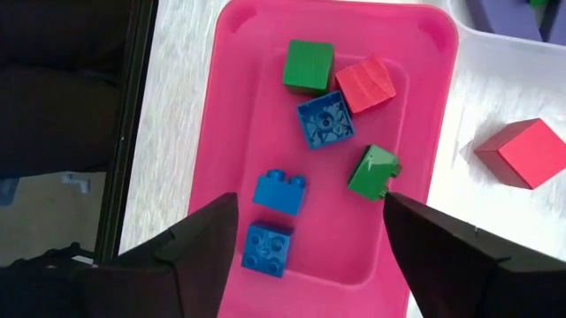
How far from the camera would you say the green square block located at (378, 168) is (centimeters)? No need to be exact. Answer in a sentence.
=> The z-distance from the camera to the green square block located at (378, 168) is 18 centimeters.
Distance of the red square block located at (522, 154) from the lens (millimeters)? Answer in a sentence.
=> The distance between the lens and the red square block located at (522, 154) is 168 millimeters.
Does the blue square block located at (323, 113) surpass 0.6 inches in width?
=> Yes.
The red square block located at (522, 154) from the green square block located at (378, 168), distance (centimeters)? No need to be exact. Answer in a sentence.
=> The real-world distance between the red square block located at (522, 154) and the green square block located at (378, 168) is approximately 8 centimeters.
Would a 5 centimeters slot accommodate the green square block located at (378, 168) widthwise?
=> Yes.
